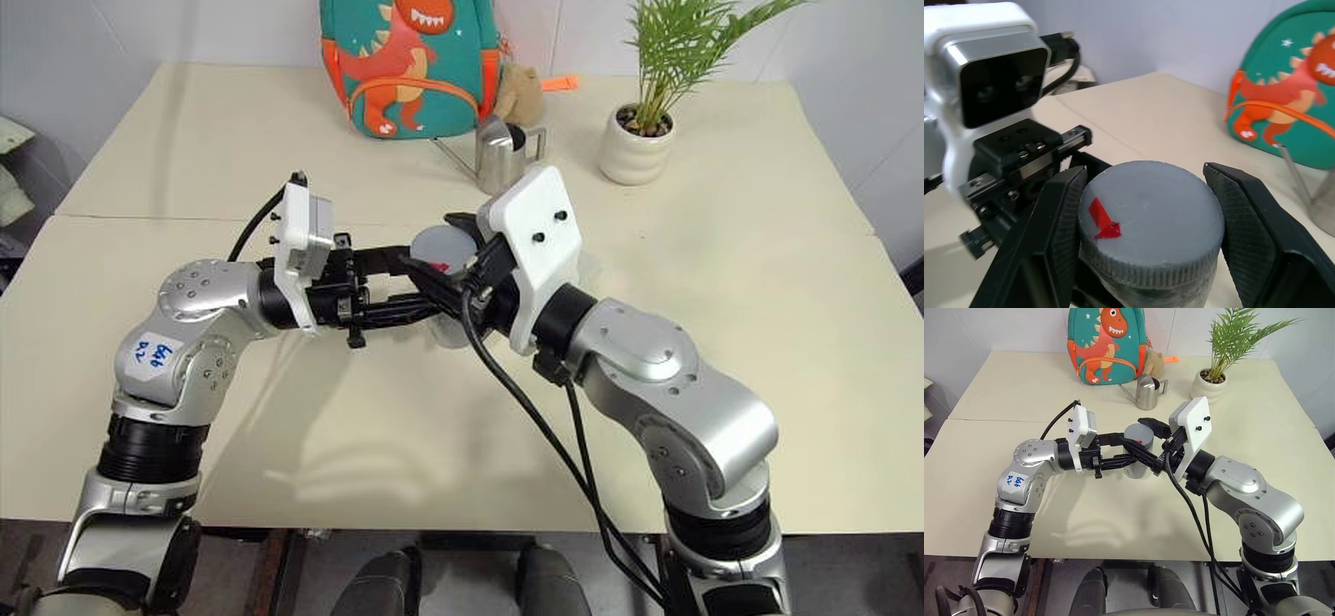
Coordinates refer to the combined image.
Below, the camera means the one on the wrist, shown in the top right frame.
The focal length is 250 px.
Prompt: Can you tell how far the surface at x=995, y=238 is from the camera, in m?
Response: 0.122

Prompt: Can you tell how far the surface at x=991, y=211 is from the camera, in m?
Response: 0.122

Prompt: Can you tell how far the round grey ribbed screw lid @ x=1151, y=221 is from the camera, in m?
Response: 0.077

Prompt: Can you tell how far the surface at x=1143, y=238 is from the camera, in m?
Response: 0.072

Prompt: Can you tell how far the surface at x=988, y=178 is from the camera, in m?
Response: 0.121

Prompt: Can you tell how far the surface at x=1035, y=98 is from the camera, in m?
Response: 0.138

